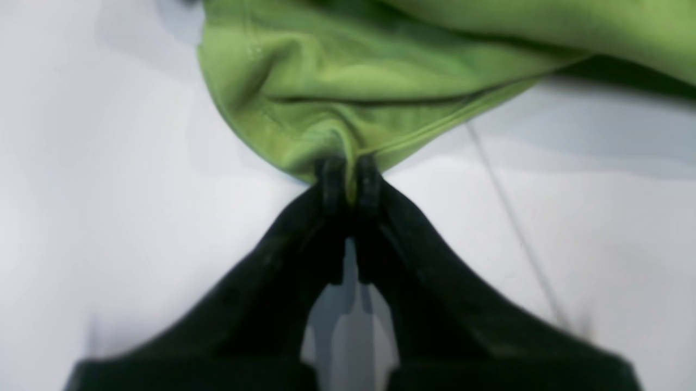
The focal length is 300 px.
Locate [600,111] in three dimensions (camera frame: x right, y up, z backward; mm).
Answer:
(103, 37, -122)

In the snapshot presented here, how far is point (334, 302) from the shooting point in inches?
4.45

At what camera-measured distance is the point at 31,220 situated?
0.121 meters

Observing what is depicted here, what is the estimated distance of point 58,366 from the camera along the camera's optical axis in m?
0.113

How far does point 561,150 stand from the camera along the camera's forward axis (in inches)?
4.71

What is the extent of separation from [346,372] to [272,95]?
0.368ft

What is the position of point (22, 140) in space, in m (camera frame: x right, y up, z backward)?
(-0.146, 0.026, -0.127)

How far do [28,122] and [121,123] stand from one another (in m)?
0.045

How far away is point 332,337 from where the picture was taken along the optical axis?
0.363ft

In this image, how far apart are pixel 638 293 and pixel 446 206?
77 mm

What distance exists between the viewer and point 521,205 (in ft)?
0.379

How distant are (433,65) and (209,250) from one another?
0.387ft

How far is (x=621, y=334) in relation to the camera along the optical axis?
106mm

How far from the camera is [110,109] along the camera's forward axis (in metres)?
0.128

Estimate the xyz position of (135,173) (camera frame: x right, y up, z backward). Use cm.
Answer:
(-9.2, 1.1, -12.3)

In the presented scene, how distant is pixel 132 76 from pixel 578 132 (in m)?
0.193

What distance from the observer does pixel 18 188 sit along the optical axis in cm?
12.4

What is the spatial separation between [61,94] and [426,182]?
16.5 centimetres
